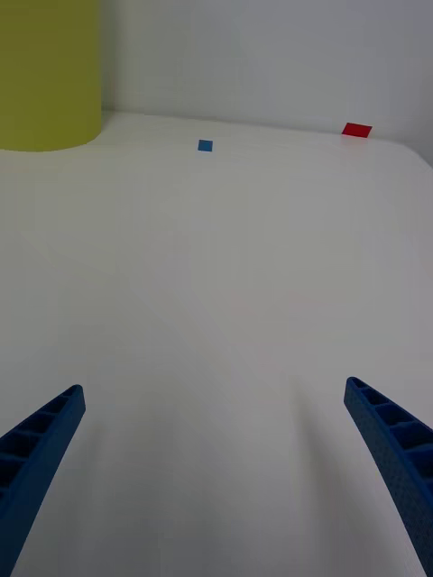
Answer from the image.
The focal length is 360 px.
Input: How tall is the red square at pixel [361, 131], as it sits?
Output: 1.6 cm.
